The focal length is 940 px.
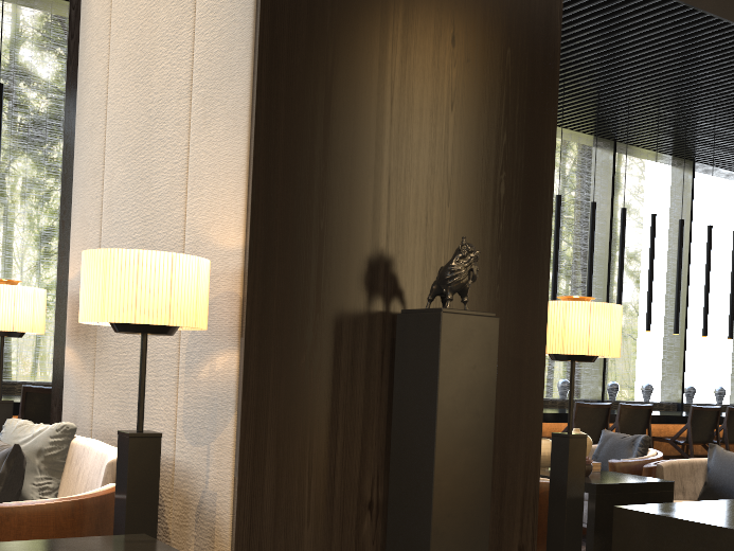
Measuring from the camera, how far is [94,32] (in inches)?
176

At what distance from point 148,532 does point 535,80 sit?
213 centimetres

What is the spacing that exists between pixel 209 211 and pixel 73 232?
1.59 meters

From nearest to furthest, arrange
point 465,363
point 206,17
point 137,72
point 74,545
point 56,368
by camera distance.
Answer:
point 74,545 < point 465,363 < point 206,17 < point 137,72 < point 56,368

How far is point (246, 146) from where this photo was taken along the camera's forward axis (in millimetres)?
3012

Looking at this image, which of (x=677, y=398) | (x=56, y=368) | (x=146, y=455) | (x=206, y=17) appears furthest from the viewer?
(x=677, y=398)

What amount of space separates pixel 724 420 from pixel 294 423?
25.3 ft

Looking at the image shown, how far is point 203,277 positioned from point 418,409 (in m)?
0.79

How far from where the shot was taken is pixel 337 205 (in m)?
3.06

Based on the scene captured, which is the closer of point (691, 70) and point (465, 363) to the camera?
point (465, 363)

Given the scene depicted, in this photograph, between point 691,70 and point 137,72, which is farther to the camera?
point 691,70

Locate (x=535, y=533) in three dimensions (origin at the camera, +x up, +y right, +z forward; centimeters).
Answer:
(-97, 64, 346)

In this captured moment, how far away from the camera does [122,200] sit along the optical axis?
397cm

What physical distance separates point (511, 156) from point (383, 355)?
0.92 m

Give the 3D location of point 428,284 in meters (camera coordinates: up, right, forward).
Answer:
(-0.03, 0.21, 3.25)

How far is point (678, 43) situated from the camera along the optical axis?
834 centimetres

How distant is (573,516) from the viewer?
145 inches

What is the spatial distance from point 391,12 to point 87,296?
4.55 ft

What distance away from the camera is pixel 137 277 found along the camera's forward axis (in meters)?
2.64

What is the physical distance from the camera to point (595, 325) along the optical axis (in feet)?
11.9

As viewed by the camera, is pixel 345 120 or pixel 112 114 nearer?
pixel 345 120

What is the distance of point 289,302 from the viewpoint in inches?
116

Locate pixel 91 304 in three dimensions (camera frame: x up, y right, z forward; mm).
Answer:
(-84, -783, 2671)
